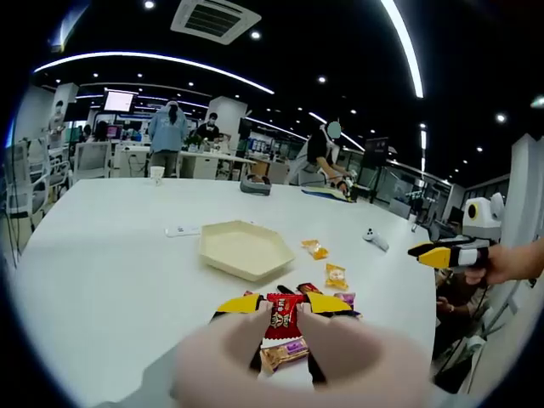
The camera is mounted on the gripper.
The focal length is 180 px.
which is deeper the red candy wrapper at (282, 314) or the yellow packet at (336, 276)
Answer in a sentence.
Seen from the camera, of the red candy wrapper at (282, 314) and the yellow packet at (336, 276) the further one is the yellow packet.
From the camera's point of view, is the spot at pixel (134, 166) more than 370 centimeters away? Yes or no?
No
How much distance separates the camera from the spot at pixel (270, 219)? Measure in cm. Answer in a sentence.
From the lens, the spot at pixel (270, 219) is about 63.6 centimeters away.
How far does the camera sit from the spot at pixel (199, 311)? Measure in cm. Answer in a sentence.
Relative to the camera, the spot at pixel (199, 311) sits at a depth of 21.1 centimeters.
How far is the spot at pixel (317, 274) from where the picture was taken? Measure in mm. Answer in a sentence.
The spot at pixel (317, 274) has a depth from the camera of 377 millimeters.
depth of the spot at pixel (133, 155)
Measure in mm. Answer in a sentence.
In camera coordinates, the spot at pixel (133, 155) has a depth of 1743 millimeters.
